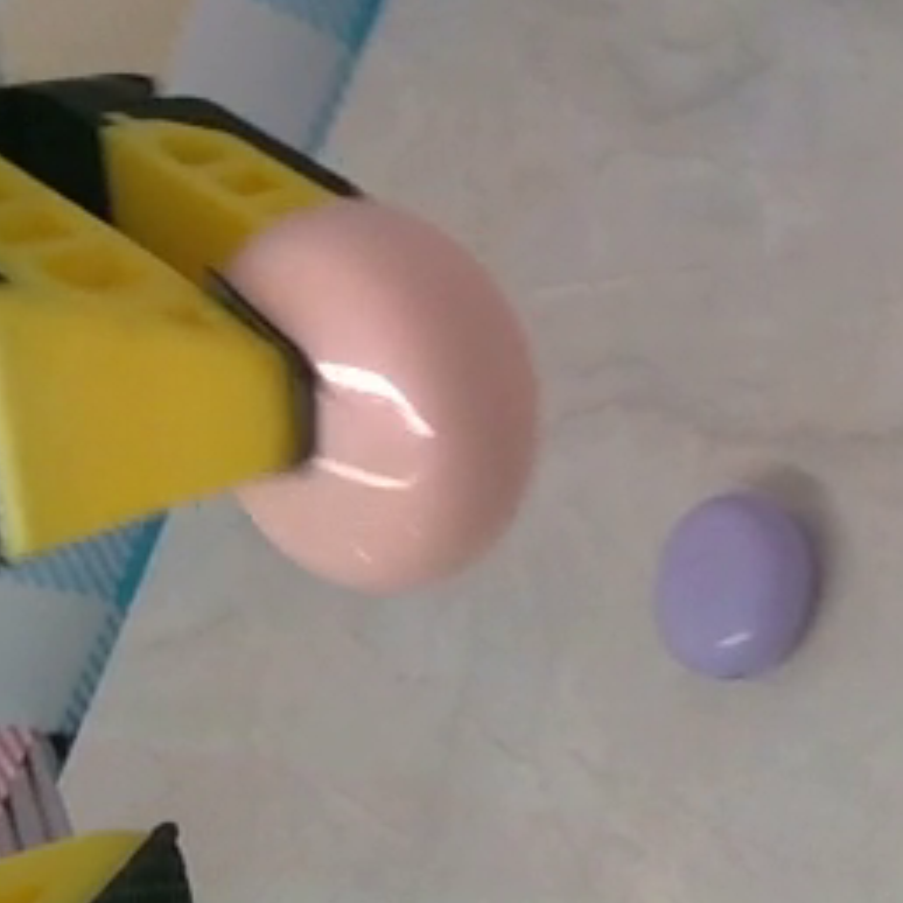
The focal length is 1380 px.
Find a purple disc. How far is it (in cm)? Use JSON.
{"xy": [736, 586], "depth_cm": 35.5}
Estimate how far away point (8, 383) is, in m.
0.159
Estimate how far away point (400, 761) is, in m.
0.488
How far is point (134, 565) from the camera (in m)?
0.799
